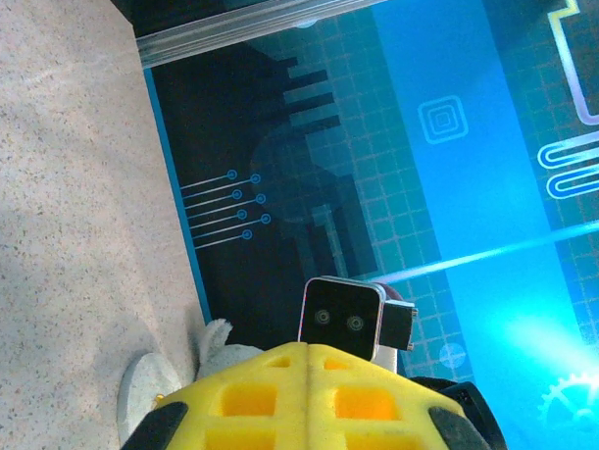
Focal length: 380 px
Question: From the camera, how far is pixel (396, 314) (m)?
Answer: About 0.202 metres

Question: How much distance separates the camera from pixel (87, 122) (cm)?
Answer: About 41.0 centimetres

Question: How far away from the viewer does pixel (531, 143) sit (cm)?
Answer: About 65.4 centimetres

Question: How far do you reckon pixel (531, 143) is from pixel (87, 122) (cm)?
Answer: About 67.8 centimetres

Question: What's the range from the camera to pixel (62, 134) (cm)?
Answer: About 35.7 centimetres

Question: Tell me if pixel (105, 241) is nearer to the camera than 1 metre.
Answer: Yes

